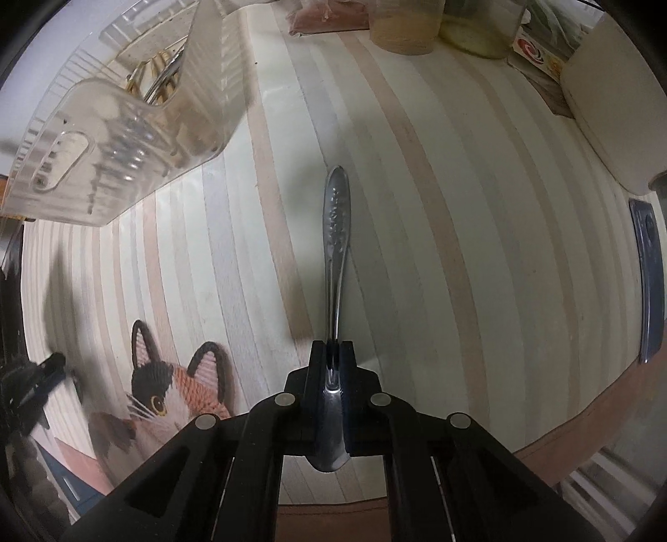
What distance is point (245,310) from the camera at in inches? Roughly is fine. Reply in plain English.
Answer: Looks like 5 in.
Next, the distance between point (525,265) and point (498,435). Report lengths in inches. Roughly is fine. Reply in plain English.
Answer: They're about 4 in apart.
What's the length of the vector from point (471,108) to point (407,75) in inches? Roughly is fine. Reply in plain English.
Answer: Around 2 in.
